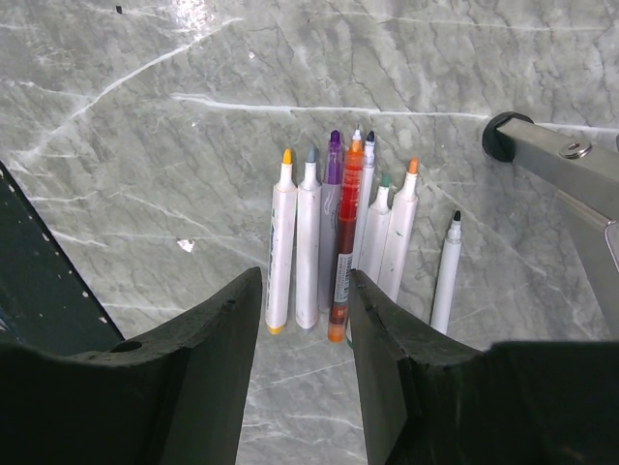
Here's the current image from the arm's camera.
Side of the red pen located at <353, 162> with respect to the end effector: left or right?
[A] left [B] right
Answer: B
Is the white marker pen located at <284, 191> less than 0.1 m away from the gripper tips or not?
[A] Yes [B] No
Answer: A
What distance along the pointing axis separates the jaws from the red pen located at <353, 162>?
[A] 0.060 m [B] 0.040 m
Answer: A
